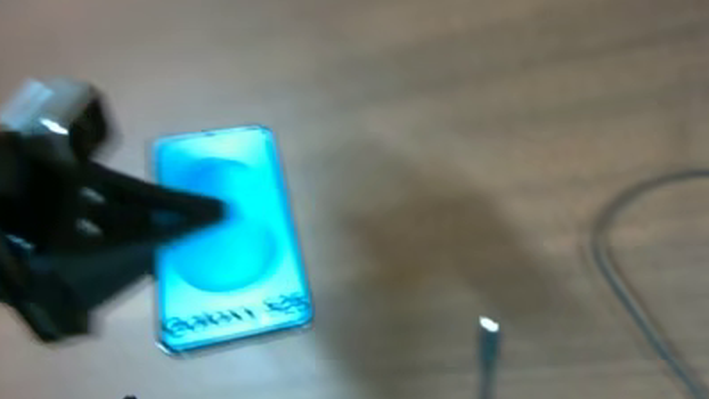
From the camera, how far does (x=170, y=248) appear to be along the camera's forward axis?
305 millimetres

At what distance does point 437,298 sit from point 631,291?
0.146m

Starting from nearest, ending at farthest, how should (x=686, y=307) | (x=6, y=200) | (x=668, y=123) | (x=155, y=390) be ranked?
(x=6, y=200)
(x=686, y=307)
(x=668, y=123)
(x=155, y=390)

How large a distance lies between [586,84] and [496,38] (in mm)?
86

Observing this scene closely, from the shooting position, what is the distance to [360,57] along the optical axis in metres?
0.523

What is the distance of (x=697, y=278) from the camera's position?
38.4cm

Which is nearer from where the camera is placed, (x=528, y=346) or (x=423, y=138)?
(x=528, y=346)

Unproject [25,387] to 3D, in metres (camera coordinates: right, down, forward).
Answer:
(-0.313, 0.181, 0.586)

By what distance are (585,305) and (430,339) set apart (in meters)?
0.122

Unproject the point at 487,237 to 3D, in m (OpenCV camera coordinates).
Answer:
(0.105, 0.030, 0.447)

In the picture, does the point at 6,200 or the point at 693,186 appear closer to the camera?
the point at 6,200

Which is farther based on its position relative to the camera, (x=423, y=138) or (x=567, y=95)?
(x=423, y=138)

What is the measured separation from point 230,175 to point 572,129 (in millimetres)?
266

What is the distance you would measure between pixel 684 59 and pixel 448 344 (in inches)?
11.23

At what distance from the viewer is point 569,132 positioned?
44.0cm

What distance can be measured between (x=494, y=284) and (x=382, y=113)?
176 millimetres

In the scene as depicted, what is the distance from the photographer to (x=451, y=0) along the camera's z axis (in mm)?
502

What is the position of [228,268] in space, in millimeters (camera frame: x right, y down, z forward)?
(-61, 34, 296)

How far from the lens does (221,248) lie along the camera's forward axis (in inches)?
11.89

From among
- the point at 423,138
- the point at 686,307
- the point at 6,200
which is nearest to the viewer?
the point at 6,200

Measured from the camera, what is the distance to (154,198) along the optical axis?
307 mm

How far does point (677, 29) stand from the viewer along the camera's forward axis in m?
0.425

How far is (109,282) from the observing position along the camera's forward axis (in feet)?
0.983
